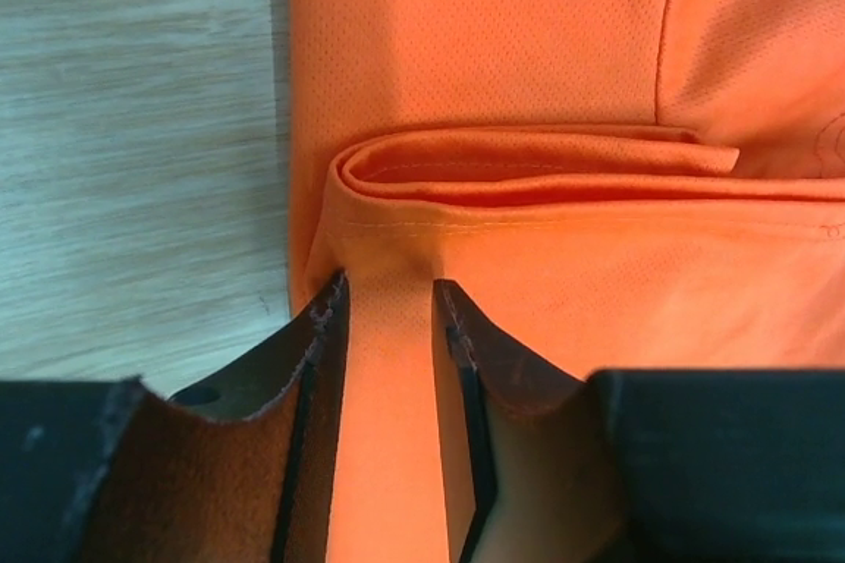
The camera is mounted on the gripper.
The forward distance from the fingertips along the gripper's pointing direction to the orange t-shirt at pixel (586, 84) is 42 mm.
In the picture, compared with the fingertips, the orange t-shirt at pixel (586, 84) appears higher.
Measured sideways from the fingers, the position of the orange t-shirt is 51 mm right.
